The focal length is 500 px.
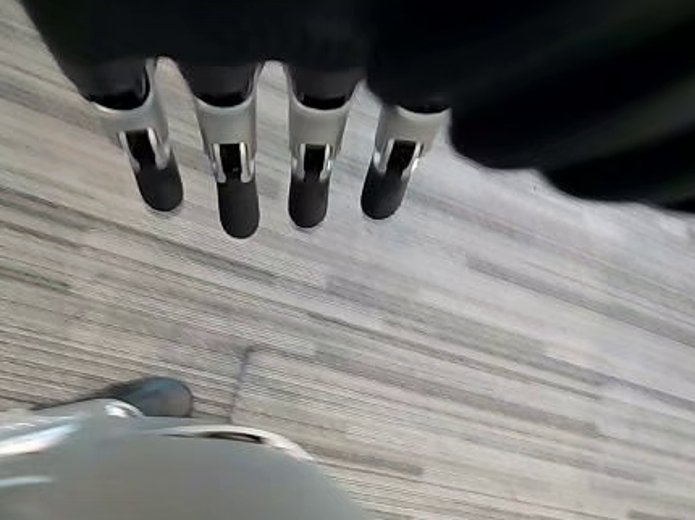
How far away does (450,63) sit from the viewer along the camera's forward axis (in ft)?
0.27

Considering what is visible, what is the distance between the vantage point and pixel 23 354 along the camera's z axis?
465 millimetres

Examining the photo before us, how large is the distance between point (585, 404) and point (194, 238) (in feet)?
1.85

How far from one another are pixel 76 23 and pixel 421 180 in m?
0.60

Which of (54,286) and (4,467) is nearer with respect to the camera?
(4,467)

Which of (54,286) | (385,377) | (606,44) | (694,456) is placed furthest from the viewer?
(694,456)

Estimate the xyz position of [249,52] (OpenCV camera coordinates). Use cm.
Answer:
(-1.6, -3.3, 8.5)

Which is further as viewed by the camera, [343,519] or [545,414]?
[545,414]

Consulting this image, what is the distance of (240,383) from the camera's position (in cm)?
54.1

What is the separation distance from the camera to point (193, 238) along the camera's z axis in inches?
21.59

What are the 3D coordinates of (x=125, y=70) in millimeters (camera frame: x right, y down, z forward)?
(-40, -34, 94)

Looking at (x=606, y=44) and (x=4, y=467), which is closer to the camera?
(x=606, y=44)

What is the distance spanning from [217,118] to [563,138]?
93 mm

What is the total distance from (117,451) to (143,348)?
0.38 meters

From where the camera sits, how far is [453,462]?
624 mm

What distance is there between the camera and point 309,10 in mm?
77

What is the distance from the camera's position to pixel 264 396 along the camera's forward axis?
549 mm

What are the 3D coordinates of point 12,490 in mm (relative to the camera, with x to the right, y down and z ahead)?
(-99, 68, 135)

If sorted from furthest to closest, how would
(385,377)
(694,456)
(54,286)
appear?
(694,456)
(385,377)
(54,286)

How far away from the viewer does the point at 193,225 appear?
0.55 meters

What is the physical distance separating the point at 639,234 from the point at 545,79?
2.620ft

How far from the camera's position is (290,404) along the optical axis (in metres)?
0.56

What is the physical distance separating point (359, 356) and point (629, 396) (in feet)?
1.36
